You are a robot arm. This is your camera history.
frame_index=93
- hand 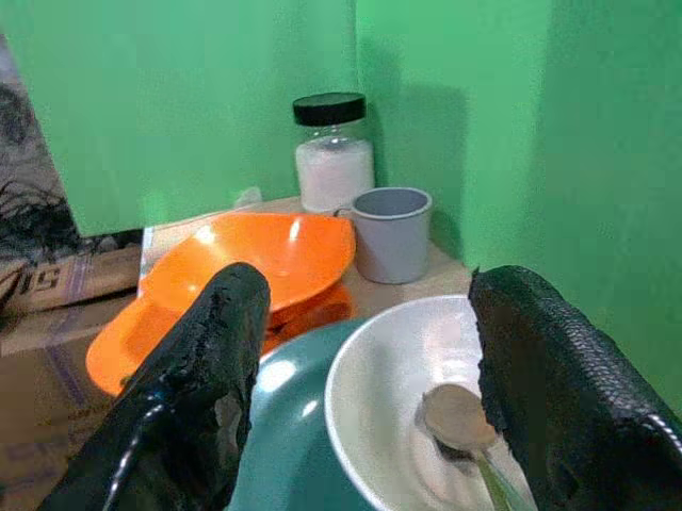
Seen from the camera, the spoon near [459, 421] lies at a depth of 26.5 cm.
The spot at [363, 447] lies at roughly 23.5 cm from the camera.
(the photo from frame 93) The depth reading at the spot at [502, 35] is 34.0 cm.
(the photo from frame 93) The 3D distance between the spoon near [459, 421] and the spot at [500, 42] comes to 28.9 cm.
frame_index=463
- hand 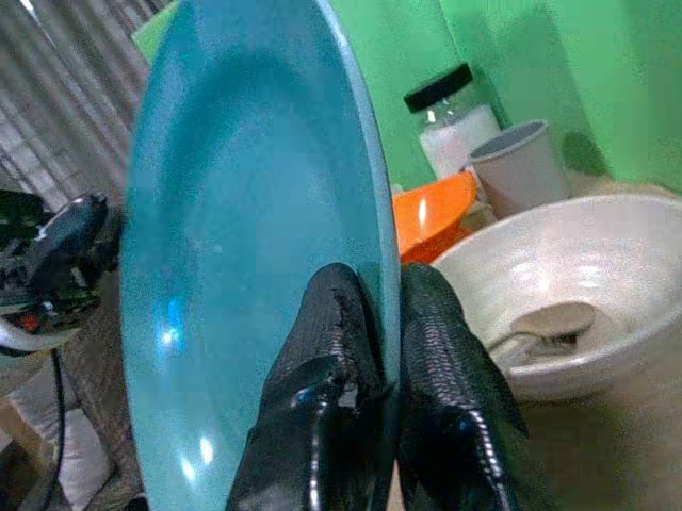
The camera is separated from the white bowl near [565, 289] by 28.8 cm.
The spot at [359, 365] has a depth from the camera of 6.3 cm.
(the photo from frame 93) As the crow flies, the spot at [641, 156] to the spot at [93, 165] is 65.8 cm.
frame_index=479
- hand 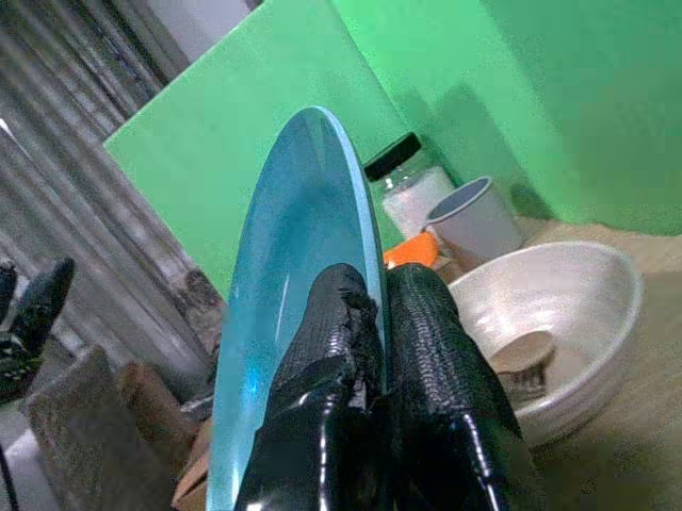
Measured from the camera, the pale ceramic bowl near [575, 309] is 28.0 cm away.
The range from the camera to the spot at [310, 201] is 19.9 cm.
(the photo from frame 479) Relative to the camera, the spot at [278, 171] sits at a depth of 21.1 cm.
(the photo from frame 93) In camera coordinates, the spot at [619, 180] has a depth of 27.2 cm.
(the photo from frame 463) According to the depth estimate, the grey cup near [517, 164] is 41.9 cm from the camera.
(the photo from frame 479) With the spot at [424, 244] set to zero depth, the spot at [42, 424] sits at 45.8 cm.
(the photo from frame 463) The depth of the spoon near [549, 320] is 27.3 cm.
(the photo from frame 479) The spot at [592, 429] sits 22.2 cm from the camera.
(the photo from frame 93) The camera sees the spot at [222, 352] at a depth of 6.8 cm.
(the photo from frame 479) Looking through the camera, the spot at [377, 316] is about 7.4 cm away.
